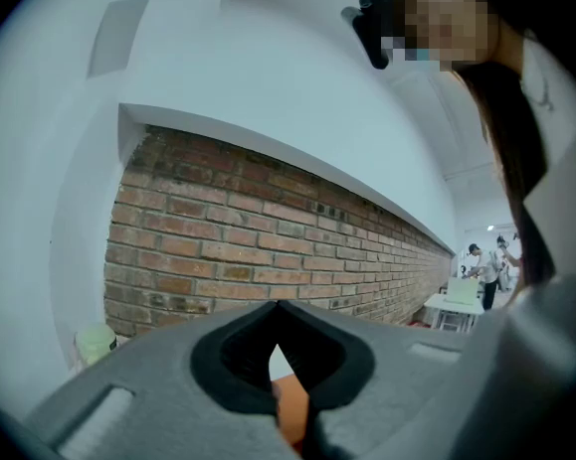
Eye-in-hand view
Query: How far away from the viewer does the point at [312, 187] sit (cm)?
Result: roughly 62.6 cm
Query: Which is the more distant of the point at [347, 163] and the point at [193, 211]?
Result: the point at [347, 163]
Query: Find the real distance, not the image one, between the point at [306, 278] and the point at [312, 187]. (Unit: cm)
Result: roughly 38.0 cm
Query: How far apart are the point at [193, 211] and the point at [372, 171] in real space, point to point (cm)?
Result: roughly 74.0 cm
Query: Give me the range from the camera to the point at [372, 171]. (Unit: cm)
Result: roughly 62.1 cm
